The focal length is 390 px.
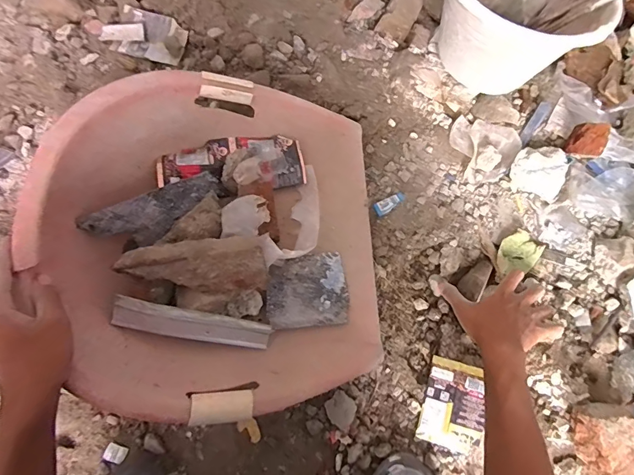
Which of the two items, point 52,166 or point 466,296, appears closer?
point 52,166

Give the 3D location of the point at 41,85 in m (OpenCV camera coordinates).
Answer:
(-0.449, -0.250, 0.695)

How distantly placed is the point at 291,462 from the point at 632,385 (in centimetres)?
50.4

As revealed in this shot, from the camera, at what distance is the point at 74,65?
700 mm

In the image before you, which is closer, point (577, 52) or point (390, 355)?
point (390, 355)

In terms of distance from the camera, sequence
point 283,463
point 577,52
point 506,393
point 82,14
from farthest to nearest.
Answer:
1. point 82,14
2. point 577,52
3. point 283,463
4. point 506,393

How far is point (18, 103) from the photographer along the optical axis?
0.686 m

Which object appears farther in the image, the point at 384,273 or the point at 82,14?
the point at 82,14

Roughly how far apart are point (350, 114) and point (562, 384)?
1.781 feet

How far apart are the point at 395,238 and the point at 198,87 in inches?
14.39

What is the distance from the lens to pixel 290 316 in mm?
554

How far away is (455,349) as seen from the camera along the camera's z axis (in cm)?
58.0

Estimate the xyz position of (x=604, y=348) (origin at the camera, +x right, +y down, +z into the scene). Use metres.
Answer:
(0.435, 0.168, 0.558)

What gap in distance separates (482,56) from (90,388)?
64.6 centimetres

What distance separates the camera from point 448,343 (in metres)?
0.583

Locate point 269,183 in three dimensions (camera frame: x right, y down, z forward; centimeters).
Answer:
(-6.9, -8.0, 60.1)

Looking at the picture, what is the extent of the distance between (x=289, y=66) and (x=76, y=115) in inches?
13.92

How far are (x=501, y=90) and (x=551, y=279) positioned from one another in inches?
12.67

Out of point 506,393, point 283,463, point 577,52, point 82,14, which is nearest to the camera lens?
point 506,393

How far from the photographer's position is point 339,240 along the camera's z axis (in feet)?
1.982

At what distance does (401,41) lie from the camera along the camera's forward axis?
2.337 feet

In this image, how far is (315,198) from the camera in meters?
0.610

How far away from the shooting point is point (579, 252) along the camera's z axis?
59.8 cm
